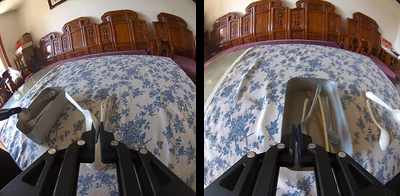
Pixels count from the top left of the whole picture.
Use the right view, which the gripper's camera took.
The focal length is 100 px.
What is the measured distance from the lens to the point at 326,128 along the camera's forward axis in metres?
0.21

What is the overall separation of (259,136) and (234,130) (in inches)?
2.86

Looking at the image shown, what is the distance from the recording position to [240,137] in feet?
0.57

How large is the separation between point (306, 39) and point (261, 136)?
1.26 m

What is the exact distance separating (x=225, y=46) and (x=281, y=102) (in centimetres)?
160.2

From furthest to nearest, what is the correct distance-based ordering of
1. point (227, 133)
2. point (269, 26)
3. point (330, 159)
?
1. point (269, 26)
2. point (227, 133)
3. point (330, 159)

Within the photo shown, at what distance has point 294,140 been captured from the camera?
0.292 feet

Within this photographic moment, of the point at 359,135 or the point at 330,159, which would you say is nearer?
the point at 330,159

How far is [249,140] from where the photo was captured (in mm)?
173

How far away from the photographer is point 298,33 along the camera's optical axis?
1.04 metres

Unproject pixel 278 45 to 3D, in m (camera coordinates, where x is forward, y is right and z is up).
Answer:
(0.568, -0.152, 0.359)

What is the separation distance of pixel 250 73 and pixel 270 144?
0.950 ft

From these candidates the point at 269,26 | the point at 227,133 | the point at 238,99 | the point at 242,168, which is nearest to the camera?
the point at 242,168

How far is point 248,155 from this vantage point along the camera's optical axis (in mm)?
57

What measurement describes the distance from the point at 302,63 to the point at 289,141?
369mm

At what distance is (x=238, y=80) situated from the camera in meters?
0.31

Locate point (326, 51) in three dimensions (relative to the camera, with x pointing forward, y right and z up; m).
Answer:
(0.536, 0.154, 0.290)

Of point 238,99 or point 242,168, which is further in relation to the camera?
point 238,99

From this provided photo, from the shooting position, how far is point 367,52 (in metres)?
0.70

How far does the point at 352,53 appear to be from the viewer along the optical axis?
601mm

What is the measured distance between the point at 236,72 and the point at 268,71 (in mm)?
164

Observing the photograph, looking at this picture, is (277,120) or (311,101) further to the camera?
(311,101)

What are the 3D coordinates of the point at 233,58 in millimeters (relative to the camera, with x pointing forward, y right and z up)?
(455, -422, 256)
